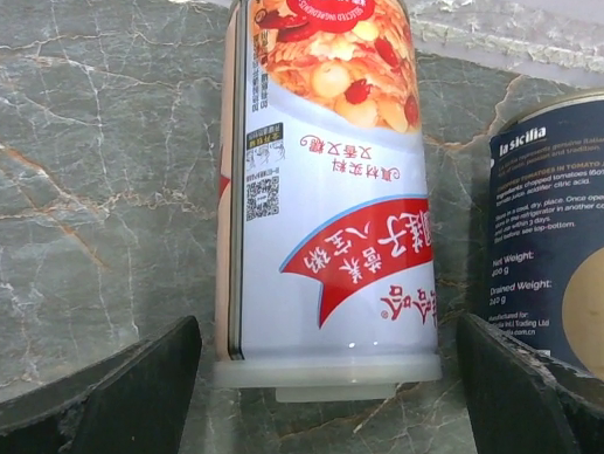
If we want the dark can at (595,227) and the tall can at (327,303) less likely to touch, which way should the tall can at (327,303) be nudged sideways in the picture, right or left? left
Along the camera's left-right direction, which way would the tall can at (327,303) have to move to get closer to the dark can at (595,227): right or left? right
